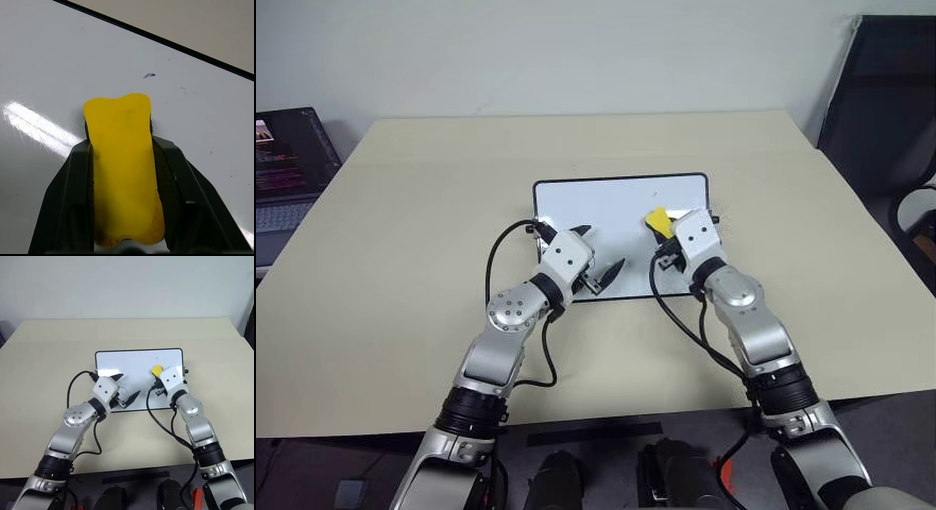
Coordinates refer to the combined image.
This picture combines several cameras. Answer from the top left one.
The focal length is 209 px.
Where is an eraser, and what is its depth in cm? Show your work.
Position in the image: (119, 159)
Edges: (117, 99), (130, 238)
Apparent span = sqrt((130 - 117)^2 + (238 - 99)^2) = 140 px
Actual span: about 6.4 cm
Distance from the camera = focal length * actual span / apparent span = 209 * 6.4 / 140 = 9.6 cm
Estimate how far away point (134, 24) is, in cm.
15.2
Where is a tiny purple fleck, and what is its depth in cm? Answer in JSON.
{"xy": [148, 74], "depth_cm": 13.6}
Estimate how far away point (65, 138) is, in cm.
12.1
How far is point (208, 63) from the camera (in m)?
0.140
